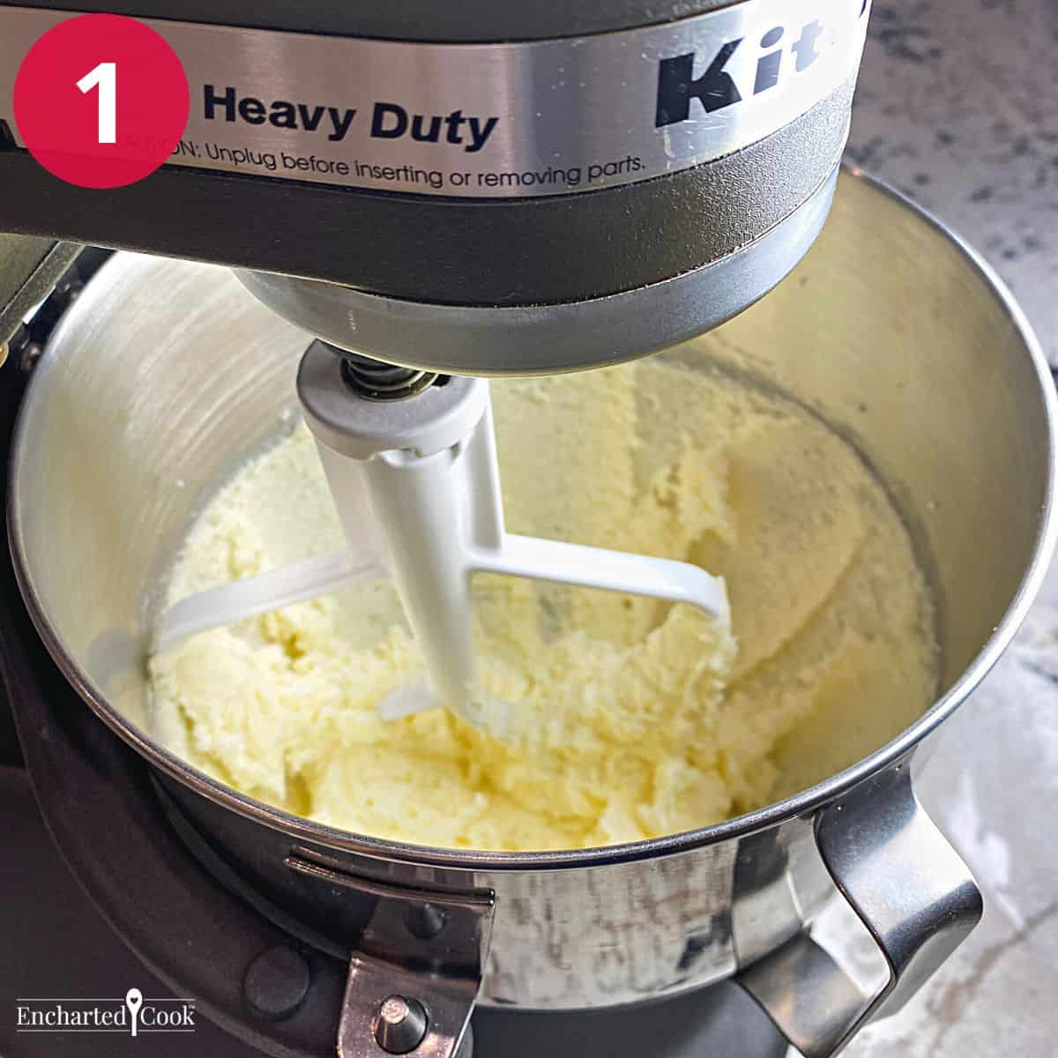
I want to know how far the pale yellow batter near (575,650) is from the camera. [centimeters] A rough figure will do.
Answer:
47 centimeters.
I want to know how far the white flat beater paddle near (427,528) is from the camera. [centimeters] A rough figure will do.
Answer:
36 centimeters.
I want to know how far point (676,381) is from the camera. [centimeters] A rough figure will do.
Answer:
50 centimeters.
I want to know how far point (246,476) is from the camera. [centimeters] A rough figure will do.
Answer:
49 centimeters.
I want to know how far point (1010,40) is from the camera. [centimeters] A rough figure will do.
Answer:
64 centimeters.
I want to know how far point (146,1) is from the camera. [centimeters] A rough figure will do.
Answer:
24 centimeters.
